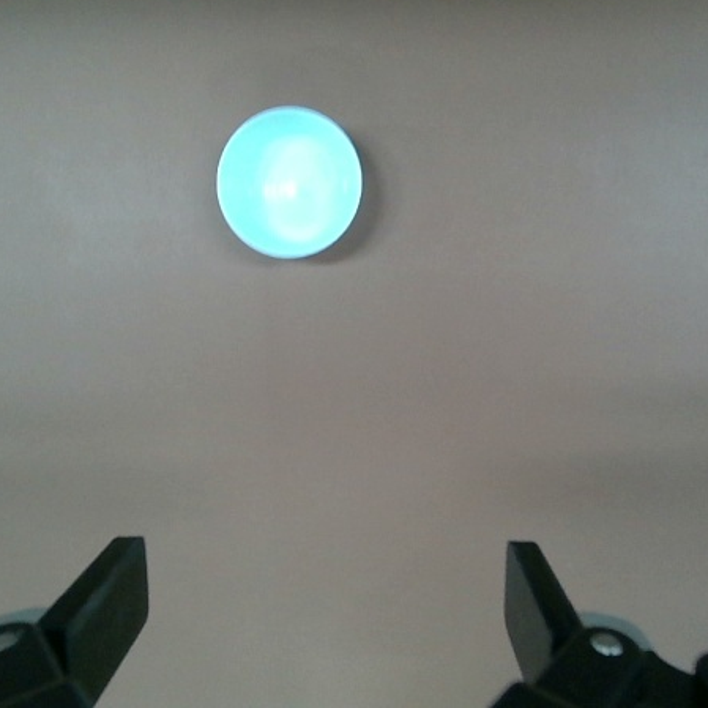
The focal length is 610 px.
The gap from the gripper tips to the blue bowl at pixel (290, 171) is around 421 mm.
